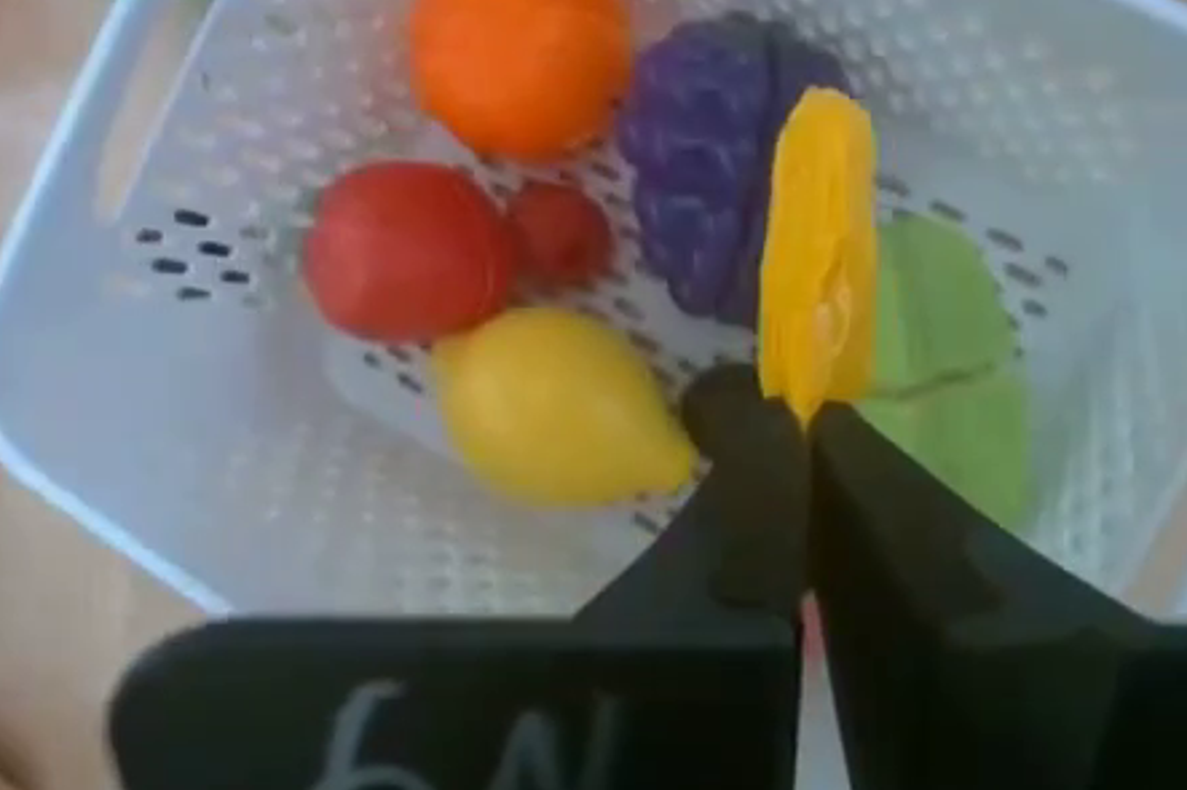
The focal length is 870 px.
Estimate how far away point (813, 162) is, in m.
0.121
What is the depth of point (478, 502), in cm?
21.4
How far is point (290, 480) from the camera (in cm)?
18.5
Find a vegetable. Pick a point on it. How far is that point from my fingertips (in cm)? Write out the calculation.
Where the fingertips would meet: pixel (801, 465), depth ≈ 10.9 cm
Vegetable: pixel (408, 245), depth ≈ 18.6 cm
Ahead = object depth − fingertip depth = 18.6 − 10.9 = 7.7 cm
Right of the fingertips ≈ -7.7 cm
Down from the fingertips ≈ -3.4 cm
Total distance = √(ahead² + right² + down²) = √(7.7² + (-7.7)² + (-3.4)²) = 11.4 cm
